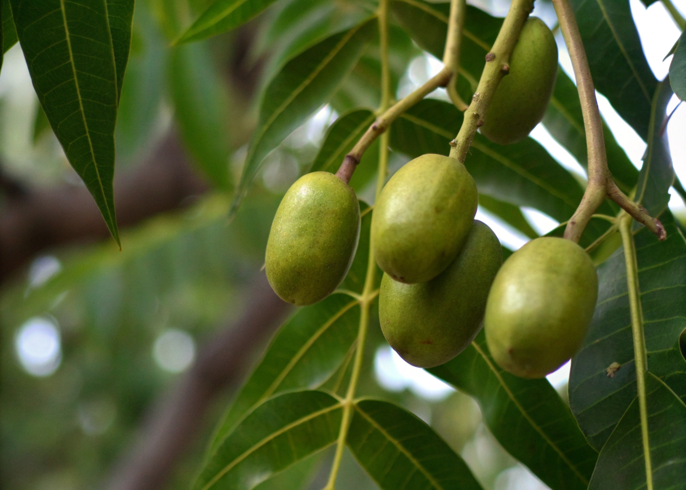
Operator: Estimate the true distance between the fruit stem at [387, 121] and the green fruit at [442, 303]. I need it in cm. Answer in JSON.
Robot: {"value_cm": 8.7}
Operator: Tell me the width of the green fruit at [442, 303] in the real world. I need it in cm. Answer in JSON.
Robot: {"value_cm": 4.1}
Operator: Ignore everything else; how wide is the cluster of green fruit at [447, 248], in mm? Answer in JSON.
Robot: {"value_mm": 133}
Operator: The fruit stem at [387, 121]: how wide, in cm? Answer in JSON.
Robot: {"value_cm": 0.7}
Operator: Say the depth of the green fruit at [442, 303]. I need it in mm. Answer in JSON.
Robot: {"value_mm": 386}
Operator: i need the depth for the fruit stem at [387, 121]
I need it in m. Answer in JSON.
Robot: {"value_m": 0.429}
